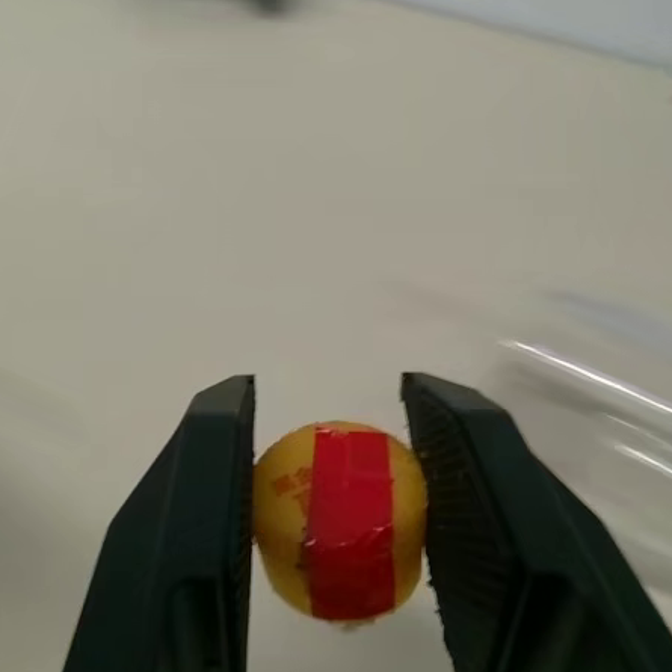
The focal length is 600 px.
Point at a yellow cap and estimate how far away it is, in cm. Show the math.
Location: (337, 520)
Edge pixels: (339, 422), (339, 622)
Apparent size = 622 − 422 = 200 px
True size ≈ 2.6 cm
Depth = focal length × true size ÷ apparent size = 600 × 2.6 ÷ 200 = 7.8 cm
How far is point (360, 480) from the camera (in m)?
0.078
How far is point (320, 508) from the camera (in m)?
0.076
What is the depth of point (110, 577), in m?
0.060
